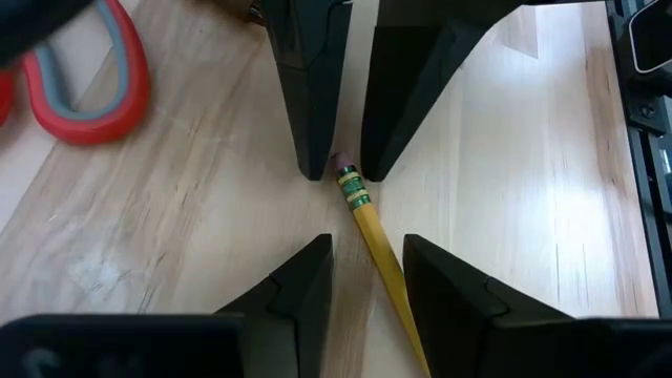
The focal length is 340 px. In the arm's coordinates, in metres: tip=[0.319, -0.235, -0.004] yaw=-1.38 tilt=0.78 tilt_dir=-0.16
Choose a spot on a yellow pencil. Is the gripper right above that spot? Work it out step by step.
Yellow pencil: at (370, 230)
Where the gripper would land: (363, 254)
Gap right in the picture ≈ 0.001 m
Gap up in the picture ≈ 0.008 m
Picture right, in the arm's axes = (cos(yaw), sin(yaw)) = (cos(-1.38), sin(-1.38)) = (0.190, -0.982)
Picture up, in the arm's axes = (-sin(yaw), cos(yaw)) = (0.982, 0.190)
Move = gap right × picture right + gap up × picture up = 0.001 × (0.190, -0.982) + 0.008 × (0.982, 0.190) = (0.008, 0.001) m
Goal = tip + move = (0.319, -0.235) + (0.008, 0.001) = (0.327, -0.234) m
Distance to move = √(0.008² + 0.001²) = 0.008 m
Lined up (within 0.02 m)? 0.008 < 0.02, so yes
